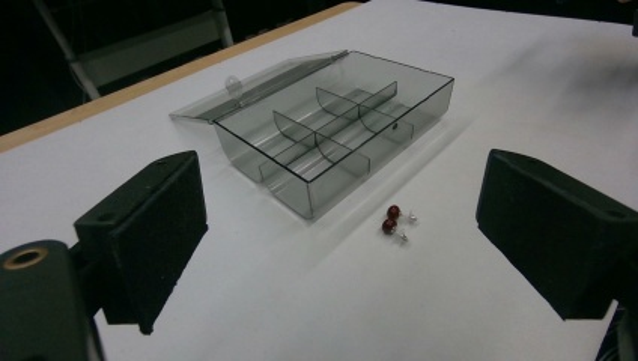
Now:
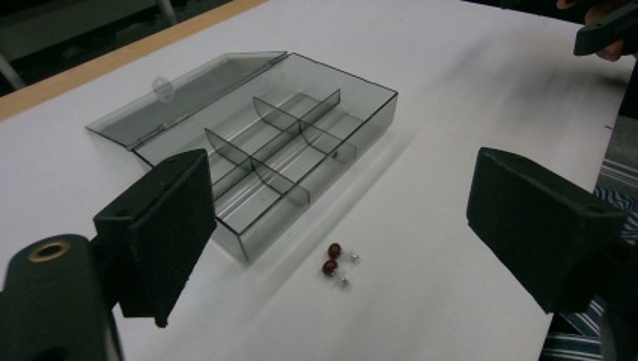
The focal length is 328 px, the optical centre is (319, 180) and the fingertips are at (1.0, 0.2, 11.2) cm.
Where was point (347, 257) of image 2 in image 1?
[406, 219]
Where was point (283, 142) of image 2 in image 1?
[343, 124]
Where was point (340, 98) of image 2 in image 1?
[397, 90]
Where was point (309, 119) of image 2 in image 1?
[367, 106]
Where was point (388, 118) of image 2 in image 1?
[444, 103]
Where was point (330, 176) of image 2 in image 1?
[388, 153]
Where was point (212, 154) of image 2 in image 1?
[277, 136]
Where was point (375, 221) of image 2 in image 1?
[432, 192]
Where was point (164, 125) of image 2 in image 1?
[240, 103]
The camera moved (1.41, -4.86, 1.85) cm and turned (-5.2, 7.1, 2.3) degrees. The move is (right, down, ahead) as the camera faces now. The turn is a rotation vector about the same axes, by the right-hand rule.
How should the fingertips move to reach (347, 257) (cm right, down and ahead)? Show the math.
Same point in image 1: (406, 219)
Lens distortion: small
Without the rotation = (406, 219) rotated by (5.2, -7.1, -2.3) degrees = (364, 186)
Disparity in y = 186 - 257 = -71 px
Pixels from centre = 186 - 180 = 6 px
Depth = (focal length · move down - pixels from centre · move ahead) / disparity = (328 · (-4.86) - 6 · 1.85) / (-71) = (-1594.08 - 11.1) / (-71) = -1605.18 / (-71) = 22.6 cm
Right of the camera = (x - centre x) · depth / focal length = (347 - 319) · 22.6 / 328 = 1.9 cm
Down from the camera = (y - centre y) · depth / focal length = (257 - 180) · 22.6 / 328 = 5.3 cm
Offset = (right, down, depth) - fingertips = (1.9, 5.3, 22.6) - (1.0, 0.2, 11.2) = (0.9, 5.1, 11.4) cm
Would closing now pinch that exact spot? no
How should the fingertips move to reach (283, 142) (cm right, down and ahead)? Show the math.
Same point in image 1: (343, 124)
Lens distortion: small
Without the rotation = (343, 124) rotated by (5.2, -7.1, -2.3) degrees = (299, 93)
Disparity in y = 93 - 142 = -49 px
Pixels from centre = 93 - 180 = -87 px
Depth = (focal length · move down - pixels from centre · move ahead) / disparity = (328 · (-4.86) - (-87) · 1.85) / (-49) = (-1594.08 - (-160.95)) / (-49) = -1433.13 / (-49) = 29.2 cm
Right of the camera = (x - centre x) · depth / focal length = (283 - 319) · 29.2 / 328 = -3.2 cm
Down from the camera = (y - centre y) · depth / focal length = (142 - 180) · 29.2 / 328 = -3.4 cm
Offset = (right, down, depth) - fingertips = (-3.2, -3.4, 29.2) - (1.0, 0.2, 11.2) = (-4.2, -3.6, 18.0) cm
Would closing now pinch that exact spot? no
